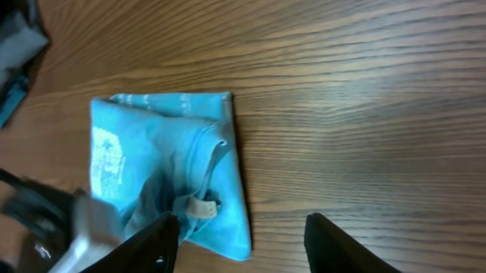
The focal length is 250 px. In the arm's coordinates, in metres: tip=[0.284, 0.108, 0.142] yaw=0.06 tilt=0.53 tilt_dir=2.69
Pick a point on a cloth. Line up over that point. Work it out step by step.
Cloth: at (164, 167)
Spot straight below the gripper: (316, 147)
Gap right in the image ≈ -0.155 m
Gap up in the image ≈ -0.033 m
Image right, in the arm's axes = (cos(yaw), sin(yaw)) = (cos(0.06), sin(0.06)) = (0.998, 0.060)
Image up, in the arm's axes = (-sin(yaw), cos(yaw)) = (-0.060, 0.998)
Move = gap right × image right + gap up × image up = -0.155 × (0.998, 0.060) + (-0.033) × (-0.060, 0.998) = (-0.153, -0.042) m
Target = tip + move = (0.284, 0.108) + (-0.153, -0.042) = (0.131, 0.066) m
Length of the move = √((-0.153)² + (-0.042)²) = 0.159 m
Lined up before the move (within 0.02 m)? 0.159 ≥ 0.02, so no
